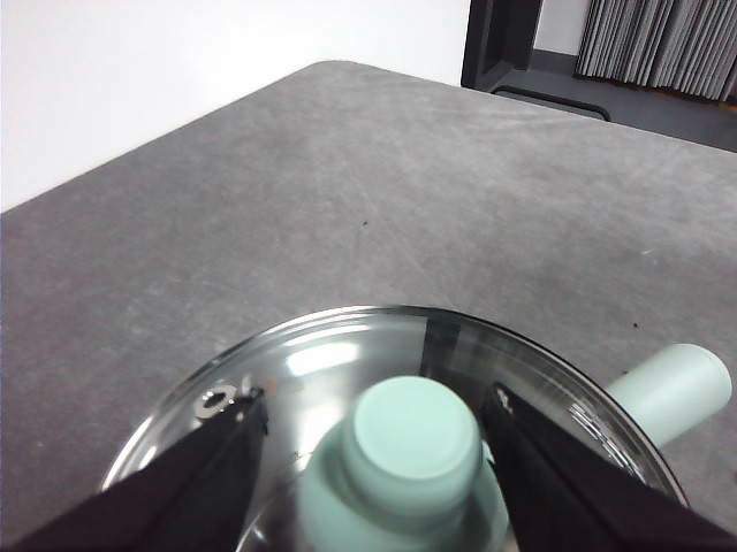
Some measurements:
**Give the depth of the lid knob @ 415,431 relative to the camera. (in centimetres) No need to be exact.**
about 11 centimetres

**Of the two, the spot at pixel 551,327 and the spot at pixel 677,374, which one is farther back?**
the spot at pixel 551,327

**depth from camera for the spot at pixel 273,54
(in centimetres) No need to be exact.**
about 71 centimetres

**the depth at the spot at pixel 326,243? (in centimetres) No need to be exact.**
about 46 centimetres

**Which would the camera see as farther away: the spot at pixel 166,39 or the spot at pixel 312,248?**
the spot at pixel 166,39

